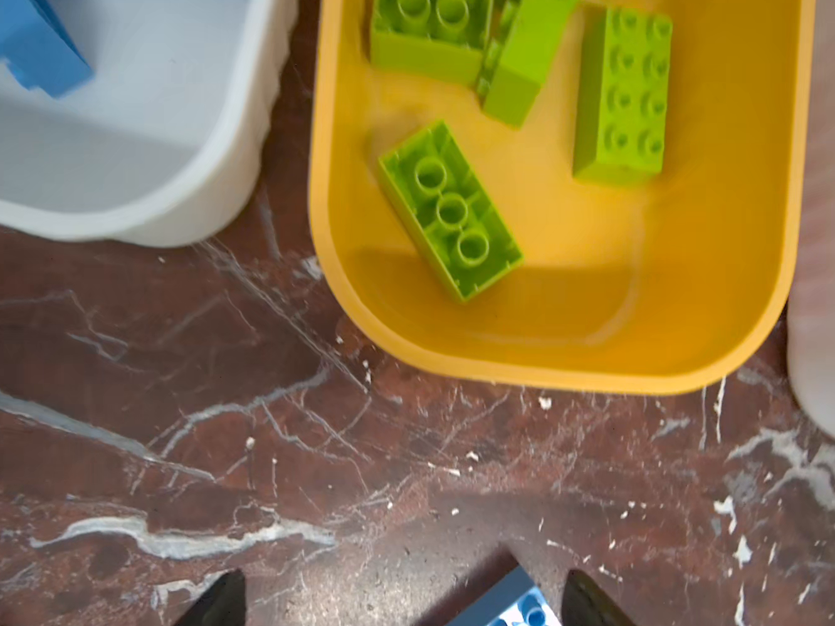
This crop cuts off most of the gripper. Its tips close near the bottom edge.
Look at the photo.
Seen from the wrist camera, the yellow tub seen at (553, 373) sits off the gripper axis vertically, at 2.3cm up.
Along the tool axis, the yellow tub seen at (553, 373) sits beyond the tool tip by 5.5cm.
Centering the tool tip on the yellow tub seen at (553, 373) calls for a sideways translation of 4.9cm to the right.
